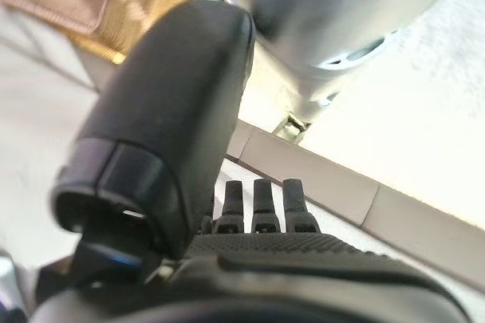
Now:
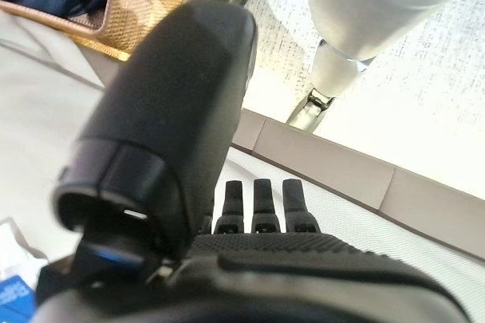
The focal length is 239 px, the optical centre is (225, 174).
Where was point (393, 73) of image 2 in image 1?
[383, 92]
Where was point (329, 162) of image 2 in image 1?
[315, 174]
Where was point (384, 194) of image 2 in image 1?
[368, 210]
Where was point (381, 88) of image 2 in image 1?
[370, 106]
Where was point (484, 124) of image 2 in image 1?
[470, 146]
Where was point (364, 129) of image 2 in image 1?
[352, 145]
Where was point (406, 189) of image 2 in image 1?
[389, 206]
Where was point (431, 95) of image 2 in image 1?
[418, 115]
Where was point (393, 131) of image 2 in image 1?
[381, 149]
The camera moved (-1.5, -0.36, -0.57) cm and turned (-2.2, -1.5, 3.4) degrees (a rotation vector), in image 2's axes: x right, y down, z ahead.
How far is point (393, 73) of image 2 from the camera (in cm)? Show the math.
Same point in image 1: (383, 92)
Lens distortion: small
Corrected for the turn = (383, 92) rotated by (2.2, 1.5, -3.4) degrees = (389, 70)
Shift in x = 389 − 393 = -4 px, too small to triangulate
Depth ≈ 53.5 cm
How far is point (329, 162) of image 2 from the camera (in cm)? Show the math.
Same point in image 1: (315, 174)
Lens distortion: small
Corrected for the turn = (315, 174) rotated by (2.2, 1.5, -3.4) degrees = (322, 159)
Shift in x = 322 − 329 = -7 px, too small to triangulate
Depth ≈ 39.8 cm
